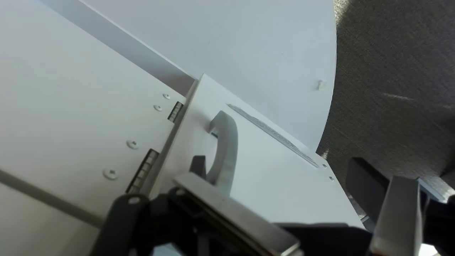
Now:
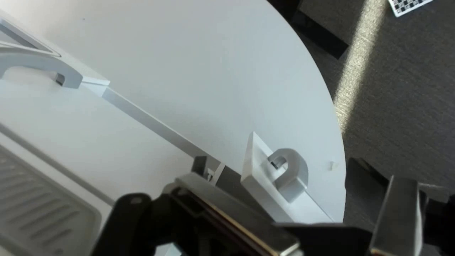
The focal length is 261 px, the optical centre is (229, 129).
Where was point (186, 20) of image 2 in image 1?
out of view
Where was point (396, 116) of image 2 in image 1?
[390, 23]
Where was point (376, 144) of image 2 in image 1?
[362, 54]
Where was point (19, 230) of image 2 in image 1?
out of view
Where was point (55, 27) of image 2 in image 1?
out of view
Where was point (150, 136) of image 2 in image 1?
[93, 48]
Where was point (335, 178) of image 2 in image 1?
[320, 98]
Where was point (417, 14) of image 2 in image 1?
out of view
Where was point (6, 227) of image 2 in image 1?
out of view
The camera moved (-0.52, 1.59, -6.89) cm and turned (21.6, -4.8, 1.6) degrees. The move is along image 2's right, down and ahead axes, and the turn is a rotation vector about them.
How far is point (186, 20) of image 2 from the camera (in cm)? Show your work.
Match in image 1: out of view, so can't triangulate
Depth by eye: about 46.1 cm
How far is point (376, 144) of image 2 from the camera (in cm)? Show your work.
Match in image 1: (362, 54)
Lens distortion: small
Corrected for the turn = (362, 54) rotated by (-21.6, 4.8, -1.6) degrees = (384, 149)
Disparity in x = 384 - 376 = 8 px, too small to triangulate
Depth by eye: about 119.0 cm
